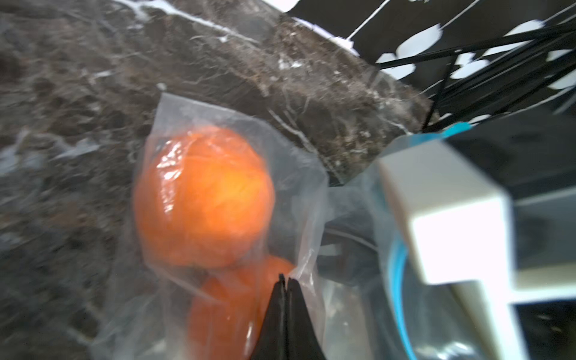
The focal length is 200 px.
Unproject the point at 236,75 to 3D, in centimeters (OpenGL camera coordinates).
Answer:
(-5.0, 9.9, -21.6)

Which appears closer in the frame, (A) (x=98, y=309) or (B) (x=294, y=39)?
(A) (x=98, y=309)

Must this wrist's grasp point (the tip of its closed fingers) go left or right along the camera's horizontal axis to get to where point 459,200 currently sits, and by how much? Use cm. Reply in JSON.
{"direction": "right", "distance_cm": 4.3}

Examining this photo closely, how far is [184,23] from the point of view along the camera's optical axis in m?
0.199

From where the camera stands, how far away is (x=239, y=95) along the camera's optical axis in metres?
0.211

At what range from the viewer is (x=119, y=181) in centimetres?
13.3

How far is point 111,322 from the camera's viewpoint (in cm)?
11.2

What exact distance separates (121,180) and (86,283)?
2.27 inches

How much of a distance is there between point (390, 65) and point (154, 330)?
0.552 metres

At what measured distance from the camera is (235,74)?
216 millimetres

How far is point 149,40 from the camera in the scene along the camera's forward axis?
173mm

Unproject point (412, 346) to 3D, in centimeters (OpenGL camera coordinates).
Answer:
(5.7, -7.1, -8.9)

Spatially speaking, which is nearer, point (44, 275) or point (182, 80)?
point (44, 275)

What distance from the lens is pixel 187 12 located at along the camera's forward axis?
0.670 ft

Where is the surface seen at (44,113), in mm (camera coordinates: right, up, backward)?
(-145, 35, -123)

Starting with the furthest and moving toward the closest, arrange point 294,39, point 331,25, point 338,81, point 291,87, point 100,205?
1. point 331,25
2. point 338,81
3. point 294,39
4. point 291,87
5. point 100,205

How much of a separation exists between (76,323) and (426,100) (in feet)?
2.575

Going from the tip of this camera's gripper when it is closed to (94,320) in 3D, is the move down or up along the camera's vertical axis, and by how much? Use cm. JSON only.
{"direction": "down", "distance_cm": 2.4}

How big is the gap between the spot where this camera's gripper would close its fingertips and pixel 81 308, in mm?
110

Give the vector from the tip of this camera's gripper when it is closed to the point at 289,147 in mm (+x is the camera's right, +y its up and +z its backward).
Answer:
(6, 79, -132)

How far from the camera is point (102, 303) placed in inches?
4.43

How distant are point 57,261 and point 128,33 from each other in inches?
6.41

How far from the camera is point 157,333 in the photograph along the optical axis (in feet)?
0.400

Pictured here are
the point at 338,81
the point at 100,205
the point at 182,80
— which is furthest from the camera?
the point at 338,81

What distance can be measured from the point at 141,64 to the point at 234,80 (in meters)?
0.081

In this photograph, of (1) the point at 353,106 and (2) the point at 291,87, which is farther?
(1) the point at 353,106
